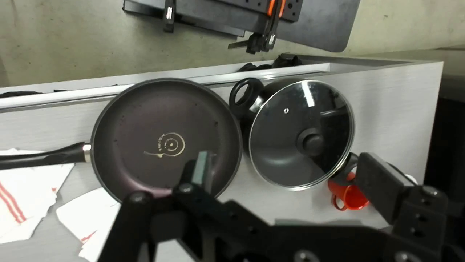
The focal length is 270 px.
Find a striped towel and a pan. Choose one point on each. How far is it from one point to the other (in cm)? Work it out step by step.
Striped towel: at (33, 200), depth: about 55.1 cm
Pan: at (145, 116), depth: about 57.8 cm
Offset in the image plane: about 28.3 cm
Depth offset = 57.8 - 55.1 = 2.7 cm
Total distance = sqrt(offset in the image plane^2 + depth offset^2) = sqrt(28.3^2 + 2.7^2) = 28.4 cm
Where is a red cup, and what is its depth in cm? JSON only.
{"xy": [350, 197], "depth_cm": 63.7}
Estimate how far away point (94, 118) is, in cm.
57.7
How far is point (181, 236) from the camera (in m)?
0.116
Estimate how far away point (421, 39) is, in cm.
166.2
